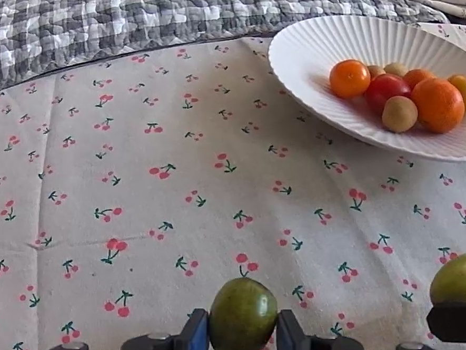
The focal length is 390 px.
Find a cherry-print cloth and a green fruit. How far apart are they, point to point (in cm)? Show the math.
Cherry-print cloth: at (91, 203), depth ≈ 24.3 cm
Green fruit: at (244, 310), depth ≈ 14.3 cm
Difference in the image plane ≈ 10.9 cm
Depth difference = 24.3 - 14.3 = 10.0 cm
Total distance = sqrt(difference in the image plane^2 + depth difference^2) = sqrt(10.9^2 + 10.0^2) = 14.8 cm
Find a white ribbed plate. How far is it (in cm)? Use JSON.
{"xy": [305, 51], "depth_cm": 31.1}
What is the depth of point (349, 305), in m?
0.199
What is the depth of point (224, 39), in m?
0.373
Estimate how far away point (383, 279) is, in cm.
20.9
